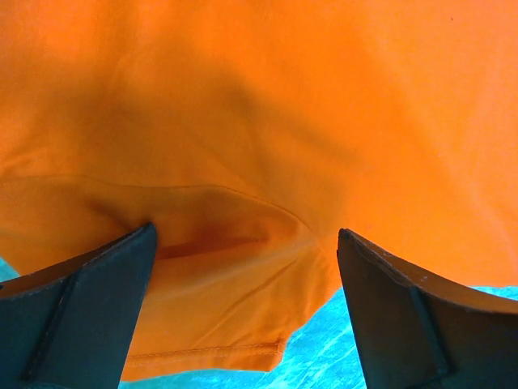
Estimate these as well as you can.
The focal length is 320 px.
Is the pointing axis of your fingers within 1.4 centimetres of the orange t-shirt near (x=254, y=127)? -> no
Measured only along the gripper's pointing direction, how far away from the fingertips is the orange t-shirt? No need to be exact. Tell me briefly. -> 4 centimetres in the pointing direction.
